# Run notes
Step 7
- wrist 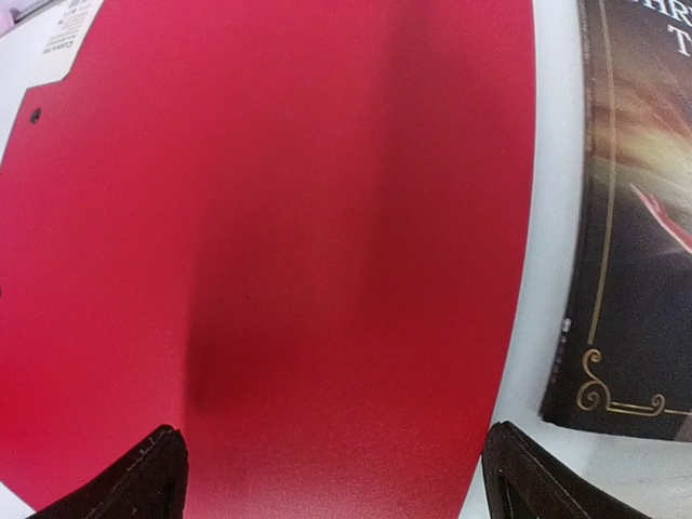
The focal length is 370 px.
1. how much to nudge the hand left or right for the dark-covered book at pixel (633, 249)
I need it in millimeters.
right 83 millimeters
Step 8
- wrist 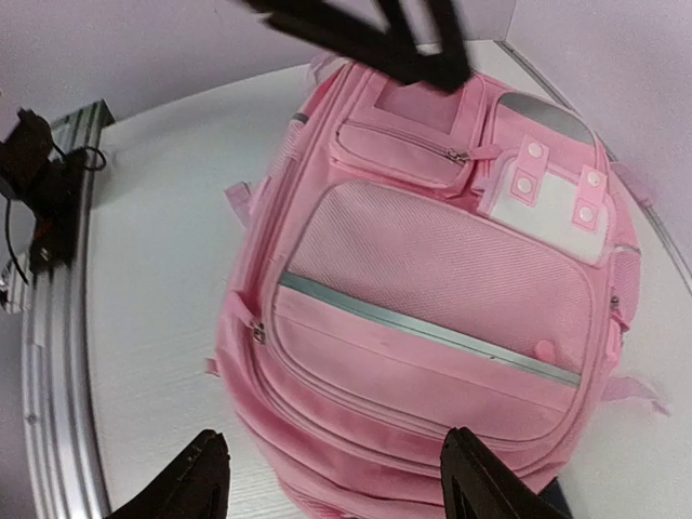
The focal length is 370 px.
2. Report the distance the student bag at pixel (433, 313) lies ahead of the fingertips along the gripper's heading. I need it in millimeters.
around 128 millimeters
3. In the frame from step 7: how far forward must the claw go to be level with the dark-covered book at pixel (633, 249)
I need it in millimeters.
around 16 millimeters
